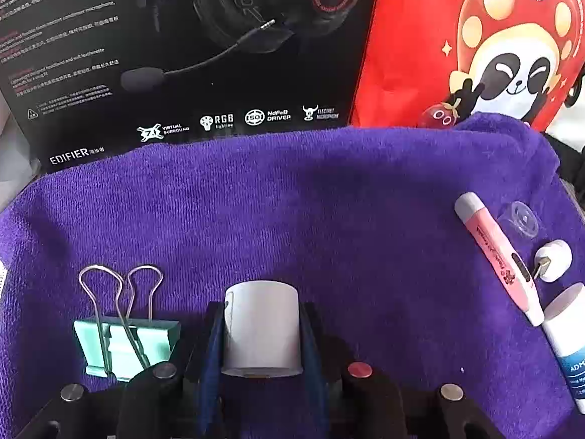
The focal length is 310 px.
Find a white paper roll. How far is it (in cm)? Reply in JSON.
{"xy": [263, 343], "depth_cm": 9.8}
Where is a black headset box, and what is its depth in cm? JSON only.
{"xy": [143, 14], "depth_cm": 10.8}
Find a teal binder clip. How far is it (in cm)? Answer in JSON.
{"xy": [121, 345], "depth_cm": 10.4}
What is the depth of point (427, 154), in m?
0.149
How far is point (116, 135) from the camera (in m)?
0.163
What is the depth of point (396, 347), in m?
0.120
